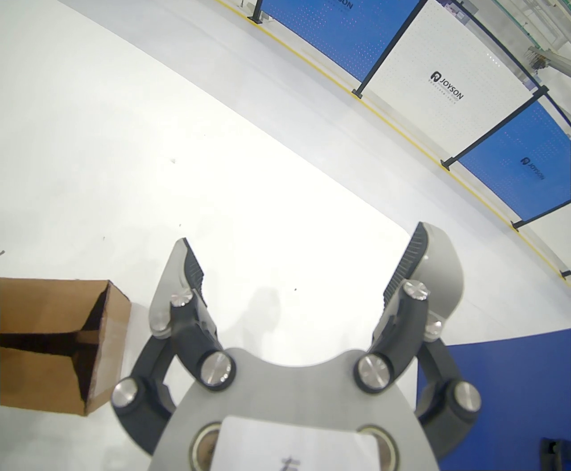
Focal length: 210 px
nearer the camera, the surface at 221,100 or the surface at 479,179 - the surface at 221,100
the surface at 438,213 camera depth - 2.16 m
the surface at 276,126 vs the surface at 429,102 farther - the surface at 429,102
the surface at 506,263 depth - 2.40 m
measured depth of the surface at 477,362 - 0.31 m
the surface at 438,213 ↔ the surface at 221,100 distance - 2.22 m
